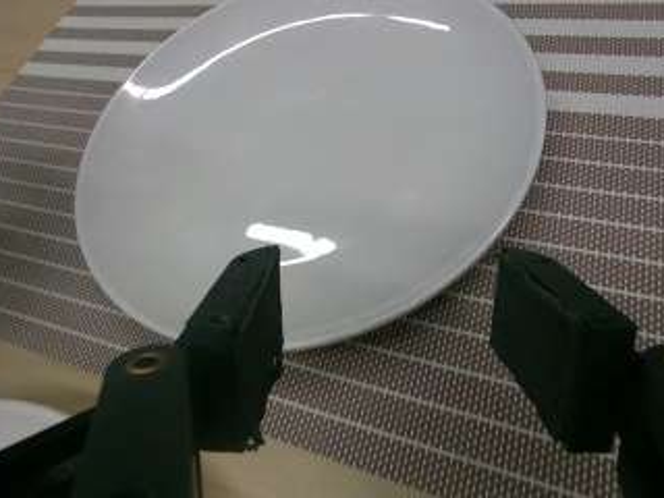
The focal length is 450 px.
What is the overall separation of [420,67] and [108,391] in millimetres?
191

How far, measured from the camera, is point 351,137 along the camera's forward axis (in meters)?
0.199

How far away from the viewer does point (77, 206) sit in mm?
200

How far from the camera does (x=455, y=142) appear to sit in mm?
182

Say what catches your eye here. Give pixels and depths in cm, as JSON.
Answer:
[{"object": "plate", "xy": [326, 146], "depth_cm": 20.1}]

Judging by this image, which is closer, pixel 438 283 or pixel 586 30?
pixel 438 283

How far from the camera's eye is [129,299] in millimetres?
167

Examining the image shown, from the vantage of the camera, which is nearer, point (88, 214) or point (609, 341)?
point (609, 341)

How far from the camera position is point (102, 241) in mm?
191

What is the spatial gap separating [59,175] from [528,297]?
0.244m

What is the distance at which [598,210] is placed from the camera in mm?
157

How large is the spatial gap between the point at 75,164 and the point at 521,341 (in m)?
0.239

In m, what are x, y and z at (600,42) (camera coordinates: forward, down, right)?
(0.190, -0.090, 0.117)

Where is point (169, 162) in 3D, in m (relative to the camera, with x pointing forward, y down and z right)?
(0.219, -0.041, -0.078)

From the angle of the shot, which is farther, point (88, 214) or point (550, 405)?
point (88, 214)

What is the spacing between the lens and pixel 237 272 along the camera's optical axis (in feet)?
0.287

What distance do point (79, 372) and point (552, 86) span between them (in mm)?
226

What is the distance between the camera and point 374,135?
19.6 centimetres
